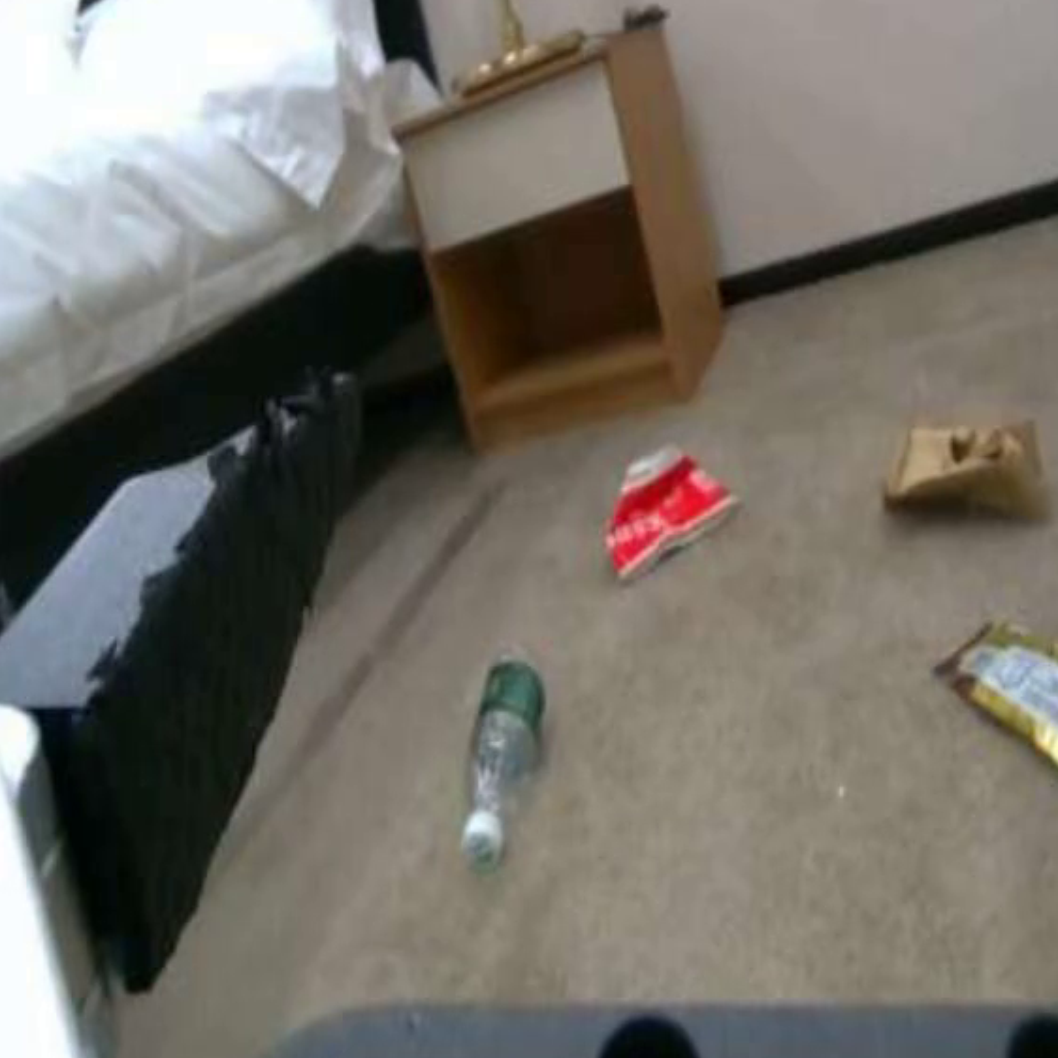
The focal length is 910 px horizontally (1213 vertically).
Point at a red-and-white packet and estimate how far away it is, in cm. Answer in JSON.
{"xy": [674, 501], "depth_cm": 111.8}
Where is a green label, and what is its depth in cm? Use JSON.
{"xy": [511, 689], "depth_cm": 83.4}
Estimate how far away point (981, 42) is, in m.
1.579
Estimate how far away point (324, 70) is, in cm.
126.7
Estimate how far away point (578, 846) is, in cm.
73.7
